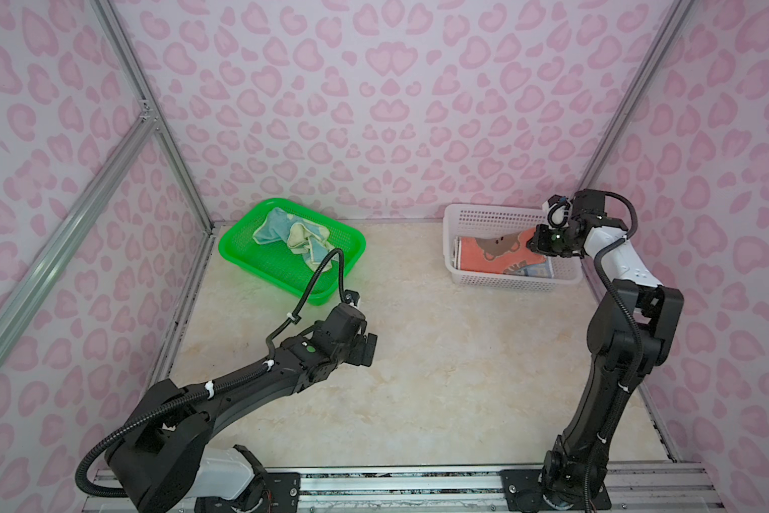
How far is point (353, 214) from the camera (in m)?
1.253
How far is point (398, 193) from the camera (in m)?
1.183
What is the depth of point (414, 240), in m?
1.184
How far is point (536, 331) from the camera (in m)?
0.980
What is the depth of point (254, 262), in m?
1.131
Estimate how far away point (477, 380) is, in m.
0.898
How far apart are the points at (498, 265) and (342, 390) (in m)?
0.546
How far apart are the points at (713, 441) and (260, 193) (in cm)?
124.7
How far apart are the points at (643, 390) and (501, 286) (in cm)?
41.2
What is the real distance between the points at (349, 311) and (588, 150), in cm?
86.0
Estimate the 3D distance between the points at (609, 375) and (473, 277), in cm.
44.5
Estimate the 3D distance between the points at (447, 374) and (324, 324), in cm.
32.8
